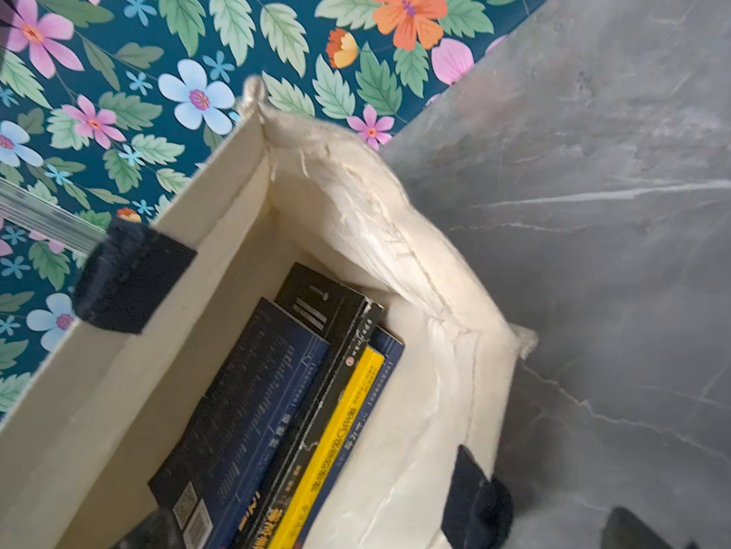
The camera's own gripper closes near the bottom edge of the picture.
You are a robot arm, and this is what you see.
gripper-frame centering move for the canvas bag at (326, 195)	0.03 m left / 0.04 m up
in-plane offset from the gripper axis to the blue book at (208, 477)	0.13 m left / 0.17 m down
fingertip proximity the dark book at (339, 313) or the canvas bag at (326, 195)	the canvas bag
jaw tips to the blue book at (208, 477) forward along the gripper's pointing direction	0.16 m
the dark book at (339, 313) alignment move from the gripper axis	0.03 m left / 0.06 m down
